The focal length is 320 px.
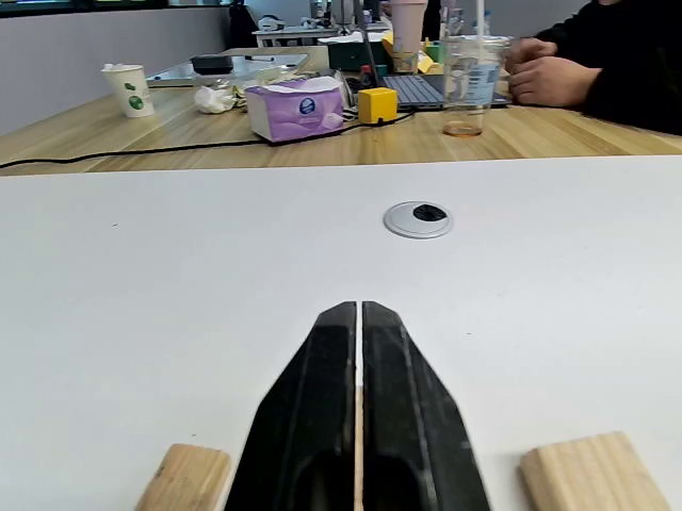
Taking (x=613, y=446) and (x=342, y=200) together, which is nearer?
(x=613, y=446)

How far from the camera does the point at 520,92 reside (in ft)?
2.10

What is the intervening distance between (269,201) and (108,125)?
1.689ft

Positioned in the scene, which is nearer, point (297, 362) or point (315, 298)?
point (297, 362)

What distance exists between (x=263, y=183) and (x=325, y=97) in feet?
0.72

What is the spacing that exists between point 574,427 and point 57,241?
39.6 cm

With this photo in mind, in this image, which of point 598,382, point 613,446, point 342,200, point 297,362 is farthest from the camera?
point 342,200

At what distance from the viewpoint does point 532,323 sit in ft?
0.65

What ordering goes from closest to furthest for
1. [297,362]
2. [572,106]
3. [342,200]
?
1. [297,362]
2. [342,200]
3. [572,106]

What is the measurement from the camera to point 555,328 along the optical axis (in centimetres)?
19.3

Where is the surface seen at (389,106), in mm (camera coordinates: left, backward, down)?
(-68, -553, -295)

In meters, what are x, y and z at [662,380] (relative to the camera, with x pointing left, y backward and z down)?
(-0.161, -0.164, 0.053)

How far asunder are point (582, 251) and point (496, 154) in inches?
9.40

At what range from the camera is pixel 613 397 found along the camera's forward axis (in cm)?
15.9

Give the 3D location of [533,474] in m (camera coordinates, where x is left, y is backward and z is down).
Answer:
(-0.071, -0.125, 0.076)

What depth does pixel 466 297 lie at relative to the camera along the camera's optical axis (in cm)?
21.4

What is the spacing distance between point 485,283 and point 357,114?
0.49m

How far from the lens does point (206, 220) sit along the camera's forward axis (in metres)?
0.30

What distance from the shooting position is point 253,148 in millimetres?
485

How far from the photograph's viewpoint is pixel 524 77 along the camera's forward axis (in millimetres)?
625

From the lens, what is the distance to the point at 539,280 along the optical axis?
0.23m

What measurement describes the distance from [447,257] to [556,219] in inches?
4.54
